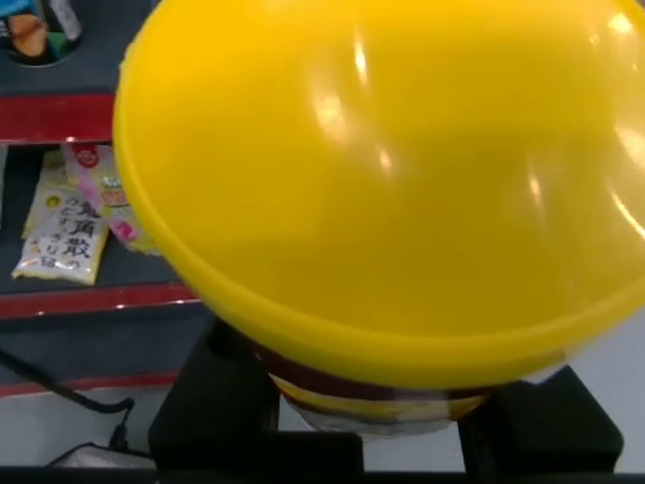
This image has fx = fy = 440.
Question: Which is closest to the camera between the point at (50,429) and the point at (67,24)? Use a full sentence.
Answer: Between the point at (50,429) and the point at (67,24), the one more in the foreground is the point at (67,24).

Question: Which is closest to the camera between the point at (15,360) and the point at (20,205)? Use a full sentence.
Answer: Between the point at (15,360) and the point at (20,205), the one more in the foreground is the point at (20,205).

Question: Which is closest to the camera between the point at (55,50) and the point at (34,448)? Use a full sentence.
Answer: Between the point at (55,50) and the point at (34,448), the one more in the foreground is the point at (55,50).

